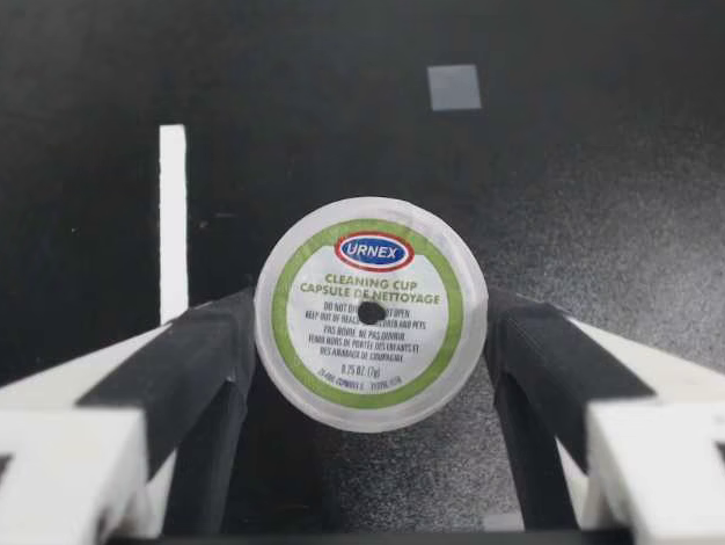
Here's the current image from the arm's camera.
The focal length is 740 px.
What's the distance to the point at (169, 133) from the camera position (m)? 0.267 m
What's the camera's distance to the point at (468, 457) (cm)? 24.0 cm
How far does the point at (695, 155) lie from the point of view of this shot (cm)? 27.1 cm
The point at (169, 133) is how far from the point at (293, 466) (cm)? 12.5 cm
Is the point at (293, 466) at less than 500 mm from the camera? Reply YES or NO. YES
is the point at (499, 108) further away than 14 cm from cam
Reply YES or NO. YES
